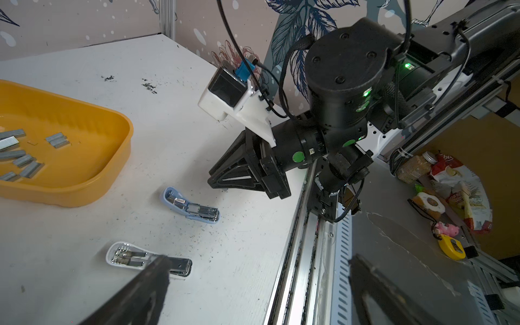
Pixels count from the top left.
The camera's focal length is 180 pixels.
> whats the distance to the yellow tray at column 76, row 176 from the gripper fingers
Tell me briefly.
37 centimeters from the fingertips.
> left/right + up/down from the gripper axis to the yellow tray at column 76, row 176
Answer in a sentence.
It's 30 centimeters to the left and 7 centimeters down in the gripper's frame.
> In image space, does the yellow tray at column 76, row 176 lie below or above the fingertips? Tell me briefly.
In the picture, the yellow tray at column 76, row 176 is above the fingertips.
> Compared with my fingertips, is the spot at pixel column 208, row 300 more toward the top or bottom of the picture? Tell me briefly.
The spot at pixel column 208, row 300 is closer to the bottom edge than the fingertips.
